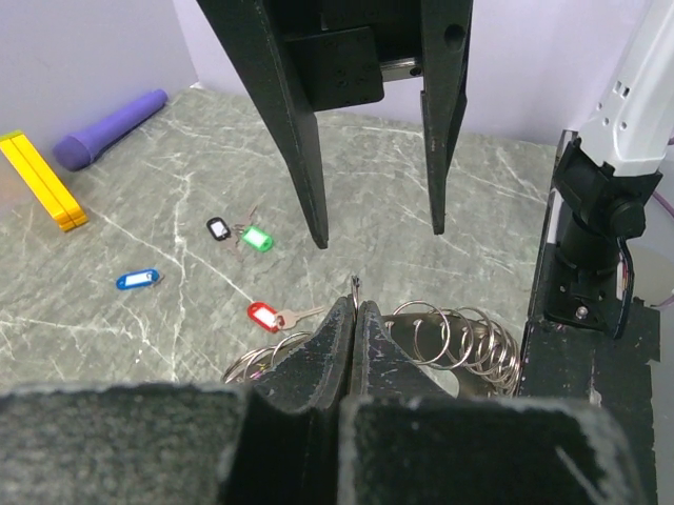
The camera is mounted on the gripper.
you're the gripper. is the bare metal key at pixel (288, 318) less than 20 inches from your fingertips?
Yes

